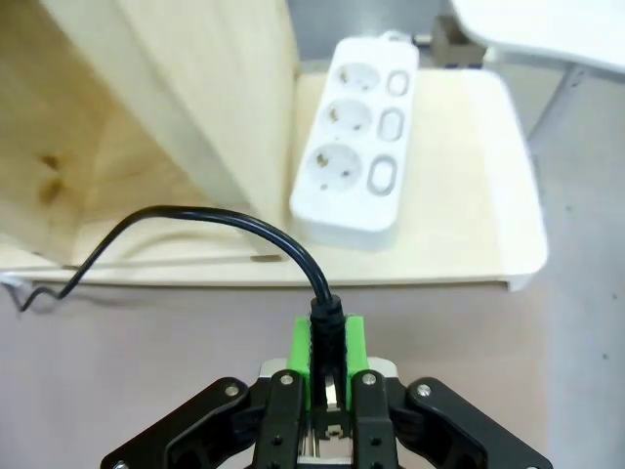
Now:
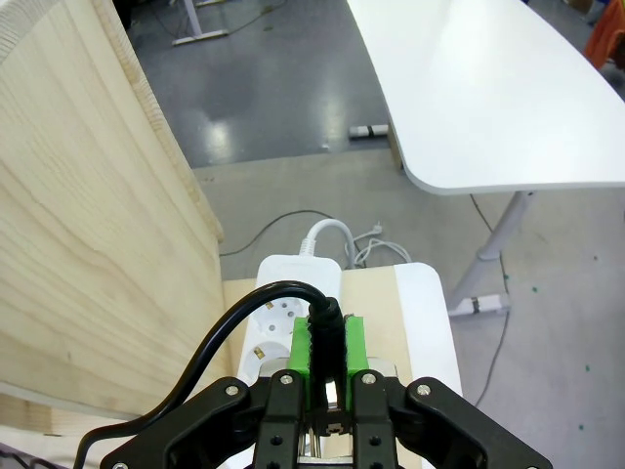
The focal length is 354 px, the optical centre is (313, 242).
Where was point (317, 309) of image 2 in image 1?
on the gripper
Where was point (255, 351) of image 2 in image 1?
[331, 112]
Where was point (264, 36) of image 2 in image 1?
out of view
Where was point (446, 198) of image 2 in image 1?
hidden
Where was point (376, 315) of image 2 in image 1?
[444, 105]
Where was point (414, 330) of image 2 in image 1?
[481, 122]
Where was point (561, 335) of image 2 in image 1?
[591, 257]
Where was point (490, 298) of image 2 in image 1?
hidden
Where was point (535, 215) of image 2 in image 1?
[571, 137]
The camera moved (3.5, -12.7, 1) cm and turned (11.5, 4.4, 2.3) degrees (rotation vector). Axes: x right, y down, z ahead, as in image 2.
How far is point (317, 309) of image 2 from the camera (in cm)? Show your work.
Match in image 1: it moves with the camera, so can't triangulate
Depth ≈ 12.9 cm
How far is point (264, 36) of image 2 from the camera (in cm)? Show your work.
Match in image 1: out of view, so can't triangulate
Depth ≈ 244.1 cm
